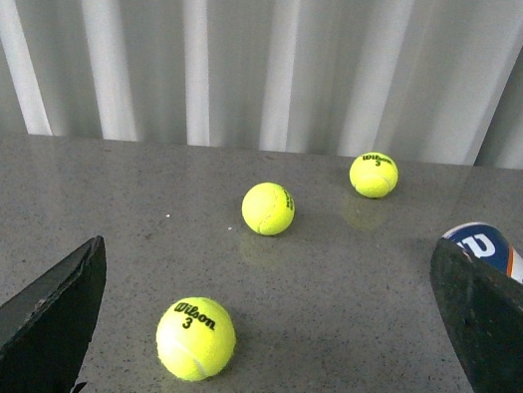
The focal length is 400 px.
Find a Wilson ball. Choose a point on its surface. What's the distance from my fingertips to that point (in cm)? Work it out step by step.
Where the fingertips would meet: pixel (263, 254), depth ≈ 10.2 cm
Wilson ball: pixel (195, 337), depth ≈ 31.8 cm
Forward = object depth - fingertip depth = 31.8 - 10.2 = 21.6 cm
Right of the fingertips ≈ -3.5 cm
Down from the fingertips ≈ 11.3 cm
Straight-line distance = sqrt(forward^2 + right^2 + down^2) = sqrt(21.6^2 + (-3.5)^2 + 11.3^2) = 24.6 cm
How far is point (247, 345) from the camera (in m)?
0.379
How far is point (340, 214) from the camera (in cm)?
56.5
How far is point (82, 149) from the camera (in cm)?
68.2
